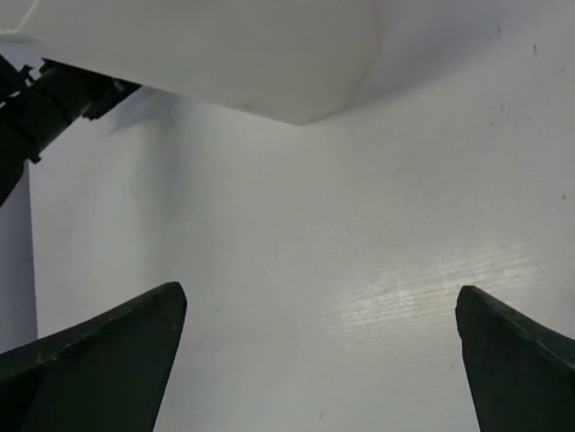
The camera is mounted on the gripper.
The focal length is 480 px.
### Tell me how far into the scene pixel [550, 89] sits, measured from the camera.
35.5 centimetres

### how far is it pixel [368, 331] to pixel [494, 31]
28.3 centimetres

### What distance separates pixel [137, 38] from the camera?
29.9 centimetres

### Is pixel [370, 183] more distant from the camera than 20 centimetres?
Yes

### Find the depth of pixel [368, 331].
43.1 centimetres

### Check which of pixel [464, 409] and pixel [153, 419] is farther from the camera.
Pixel [464, 409]

